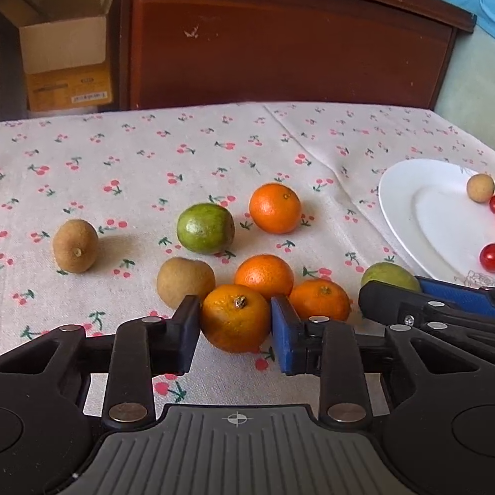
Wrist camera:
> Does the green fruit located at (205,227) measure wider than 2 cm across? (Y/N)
Y
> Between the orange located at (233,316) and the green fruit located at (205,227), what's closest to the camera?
the orange
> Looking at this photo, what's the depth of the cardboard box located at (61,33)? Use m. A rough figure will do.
approximately 0.42 m
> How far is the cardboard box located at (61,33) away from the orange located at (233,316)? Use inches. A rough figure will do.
approximately 18 in
